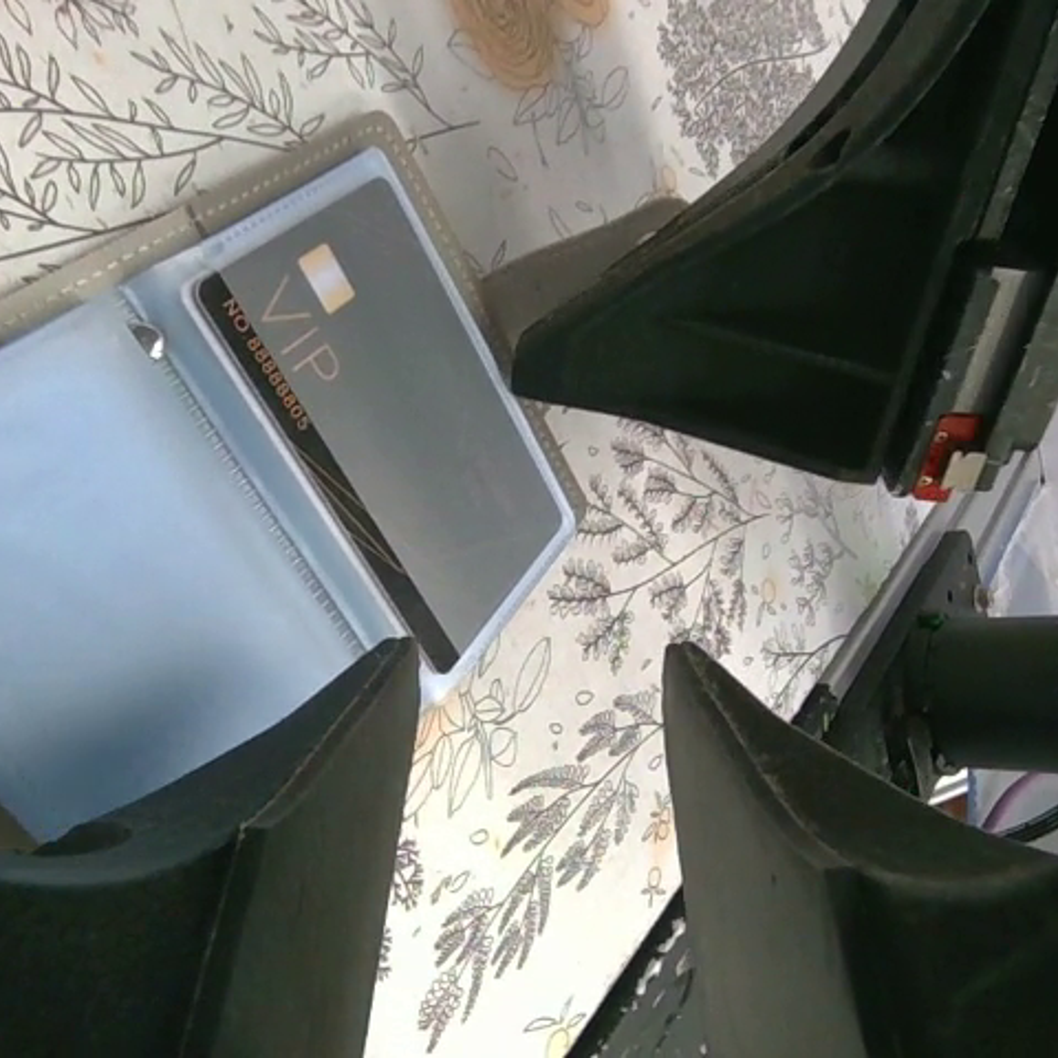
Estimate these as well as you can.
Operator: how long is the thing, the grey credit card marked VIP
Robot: 0.084 m, roughly.
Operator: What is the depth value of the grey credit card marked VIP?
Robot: Estimated at 0.178 m.
